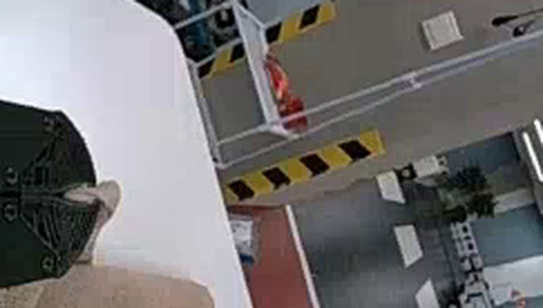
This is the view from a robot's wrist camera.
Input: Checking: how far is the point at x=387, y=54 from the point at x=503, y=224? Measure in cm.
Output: 1245.8 centimeters
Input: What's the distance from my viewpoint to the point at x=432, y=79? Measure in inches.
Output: 74.9 inches
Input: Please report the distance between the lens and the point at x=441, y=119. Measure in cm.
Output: 195.3 centimeters
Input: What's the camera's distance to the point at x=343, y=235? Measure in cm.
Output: 415.2 centimeters
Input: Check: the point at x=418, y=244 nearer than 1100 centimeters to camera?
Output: Yes
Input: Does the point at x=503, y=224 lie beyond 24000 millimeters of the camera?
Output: No
